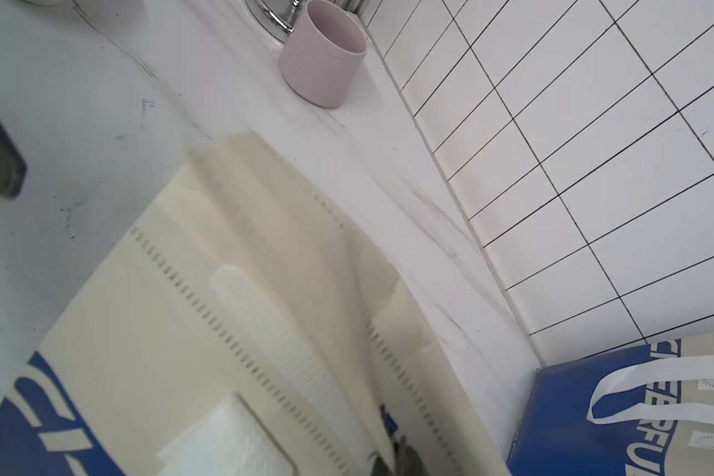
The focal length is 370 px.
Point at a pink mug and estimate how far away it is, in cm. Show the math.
Position in the image: (321, 57)
Endpoints: (302, 96), (345, 11)
Size in the image = sqrt((345 - 302)**2 + (96 - 11)**2) = 95 px
Actual size ~ 12.5 cm
Distance from the camera = focal length * actual size / size in the image = 370 * 12.5 / 95 = 48.7 cm
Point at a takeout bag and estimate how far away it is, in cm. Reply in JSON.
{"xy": [144, 355], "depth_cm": 10.6}
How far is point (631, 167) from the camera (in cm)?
46.9
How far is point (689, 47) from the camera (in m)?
0.410
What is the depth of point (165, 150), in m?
0.366
